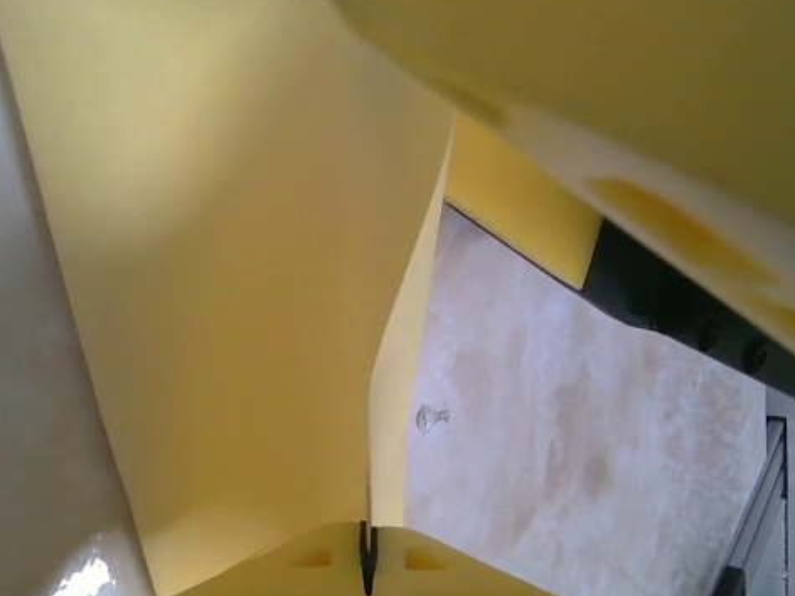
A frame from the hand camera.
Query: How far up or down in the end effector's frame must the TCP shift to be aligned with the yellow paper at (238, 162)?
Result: up by 4.7 cm
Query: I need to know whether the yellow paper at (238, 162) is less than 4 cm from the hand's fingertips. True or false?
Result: false
